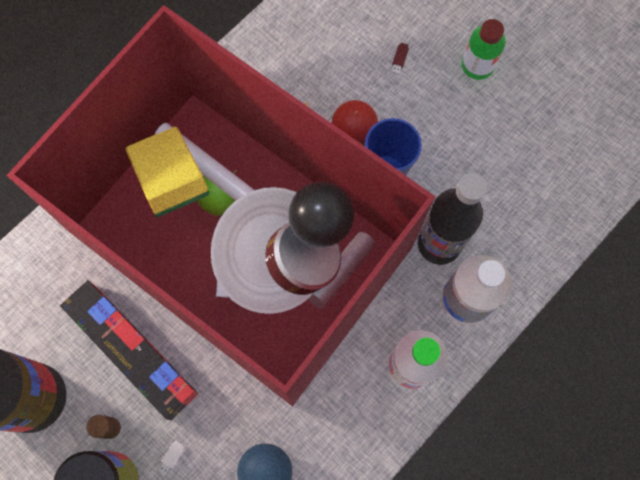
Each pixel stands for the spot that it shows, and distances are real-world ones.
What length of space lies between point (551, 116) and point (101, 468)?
746 millimetres

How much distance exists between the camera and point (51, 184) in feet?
3.052

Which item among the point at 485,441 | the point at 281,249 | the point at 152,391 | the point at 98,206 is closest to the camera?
the point at 281,249

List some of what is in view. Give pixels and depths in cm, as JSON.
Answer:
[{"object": "ball", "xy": [265, 464], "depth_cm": 91.9}]

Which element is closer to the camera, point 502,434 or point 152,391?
point 152,391

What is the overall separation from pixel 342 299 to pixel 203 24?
1113 mm

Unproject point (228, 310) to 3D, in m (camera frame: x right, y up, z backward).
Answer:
(-0.119, -0.092, -1.030)

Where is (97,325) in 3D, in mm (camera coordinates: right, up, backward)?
(-278, -107, -987)

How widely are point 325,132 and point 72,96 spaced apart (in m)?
1.165

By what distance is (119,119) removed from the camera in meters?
0.972

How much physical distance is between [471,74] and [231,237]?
440 mm

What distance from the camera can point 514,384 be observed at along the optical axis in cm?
169.2

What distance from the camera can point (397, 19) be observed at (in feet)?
3.763

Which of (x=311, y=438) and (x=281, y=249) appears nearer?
(x=281, y=249)

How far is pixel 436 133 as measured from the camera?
1.100 metres

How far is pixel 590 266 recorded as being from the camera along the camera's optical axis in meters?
1.762

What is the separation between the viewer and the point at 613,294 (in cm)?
174.5

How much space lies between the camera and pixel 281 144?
103.0 centimetres
